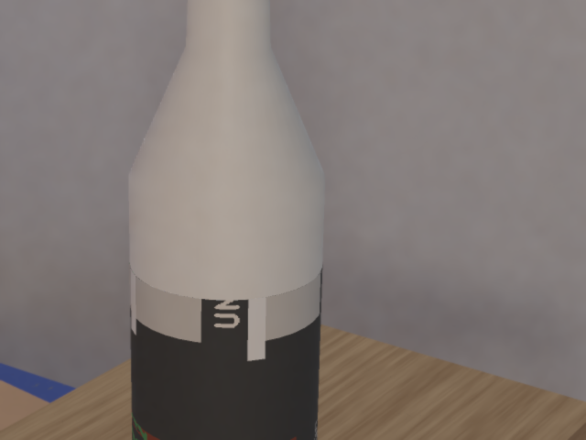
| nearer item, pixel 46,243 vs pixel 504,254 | pixel 504,254 |
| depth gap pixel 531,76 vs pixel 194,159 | 0.65m |
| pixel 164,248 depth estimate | 0.59m |
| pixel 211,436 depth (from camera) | 0.61m |
